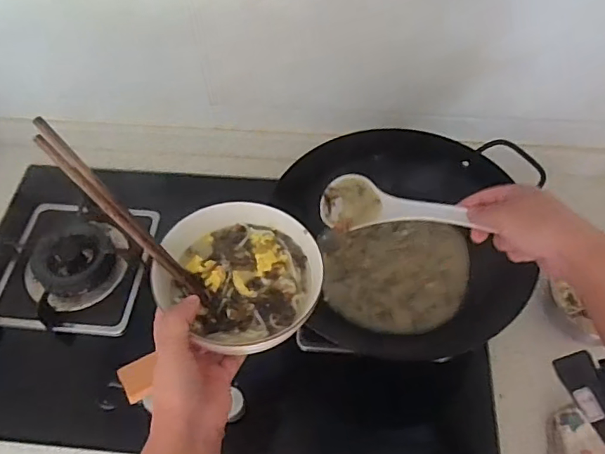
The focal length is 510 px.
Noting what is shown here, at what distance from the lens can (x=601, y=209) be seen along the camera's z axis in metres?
0.875

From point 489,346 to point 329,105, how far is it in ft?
1.461

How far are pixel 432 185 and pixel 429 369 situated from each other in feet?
1.195

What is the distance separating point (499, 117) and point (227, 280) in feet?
1.849

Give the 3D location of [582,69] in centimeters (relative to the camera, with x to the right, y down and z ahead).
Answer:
(40.3, -22.7, 73.9)

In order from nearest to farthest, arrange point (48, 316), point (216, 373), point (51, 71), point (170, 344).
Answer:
point (170, 344)
point (216, 373)
point (48, 316)
point (51, 71)

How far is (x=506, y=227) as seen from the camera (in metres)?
0.441

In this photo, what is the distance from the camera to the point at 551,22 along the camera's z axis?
71.2cm

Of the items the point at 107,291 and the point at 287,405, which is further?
the point at 287,405

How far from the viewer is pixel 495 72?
778 mm

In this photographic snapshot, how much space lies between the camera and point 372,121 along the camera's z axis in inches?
33.68

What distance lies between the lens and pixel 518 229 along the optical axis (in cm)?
43.4

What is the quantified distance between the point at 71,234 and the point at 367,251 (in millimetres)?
441

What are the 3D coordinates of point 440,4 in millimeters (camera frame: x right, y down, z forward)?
(195, -315, 725)

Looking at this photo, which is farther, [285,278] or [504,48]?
[504,48]

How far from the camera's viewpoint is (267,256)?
1.610 ft

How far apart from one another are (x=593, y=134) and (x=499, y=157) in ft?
0.840

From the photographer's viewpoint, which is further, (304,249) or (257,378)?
(257,378)

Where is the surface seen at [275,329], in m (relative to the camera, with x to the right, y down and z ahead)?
(-0.024, 0.090, 0.450)

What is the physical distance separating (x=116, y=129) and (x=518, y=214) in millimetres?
704

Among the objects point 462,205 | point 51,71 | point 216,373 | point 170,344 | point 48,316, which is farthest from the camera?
point 51,71

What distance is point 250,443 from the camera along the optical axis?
0.816m

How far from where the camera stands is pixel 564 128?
816 mm
